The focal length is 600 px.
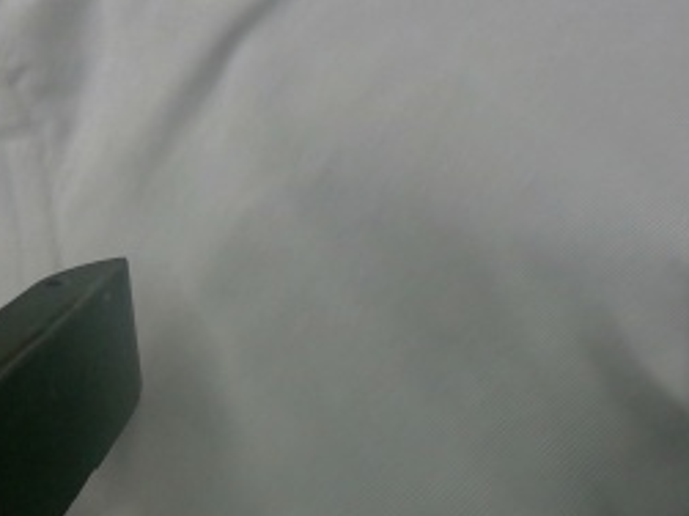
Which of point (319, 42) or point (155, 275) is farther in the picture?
point (319, 42)

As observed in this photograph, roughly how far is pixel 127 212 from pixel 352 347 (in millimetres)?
54

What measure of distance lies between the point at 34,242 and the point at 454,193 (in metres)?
0.09

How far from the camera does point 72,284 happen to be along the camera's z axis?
79mm

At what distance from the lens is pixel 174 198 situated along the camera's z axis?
0.12 meters

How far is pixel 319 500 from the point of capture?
10.3 centimetres

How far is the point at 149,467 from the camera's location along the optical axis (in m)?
0.11

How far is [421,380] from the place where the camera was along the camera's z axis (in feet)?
0.35

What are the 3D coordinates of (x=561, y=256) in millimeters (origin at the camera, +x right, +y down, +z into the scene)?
(42, 0, 114)

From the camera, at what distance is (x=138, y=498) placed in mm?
106

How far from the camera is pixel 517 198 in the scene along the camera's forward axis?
0.12 m

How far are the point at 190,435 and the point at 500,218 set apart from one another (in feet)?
0.23

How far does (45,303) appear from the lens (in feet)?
0.24

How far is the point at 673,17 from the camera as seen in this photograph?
0.15 m

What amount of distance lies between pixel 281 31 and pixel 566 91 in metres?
0.07

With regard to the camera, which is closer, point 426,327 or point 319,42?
point 426,327

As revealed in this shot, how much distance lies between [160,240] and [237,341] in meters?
0.03

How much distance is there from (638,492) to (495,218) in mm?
55

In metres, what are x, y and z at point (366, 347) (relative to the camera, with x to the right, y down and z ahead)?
(0.004, 0.017, 0.111)

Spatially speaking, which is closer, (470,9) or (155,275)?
(155,275)

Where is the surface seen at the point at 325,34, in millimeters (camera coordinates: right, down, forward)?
(-5, -55, 145)
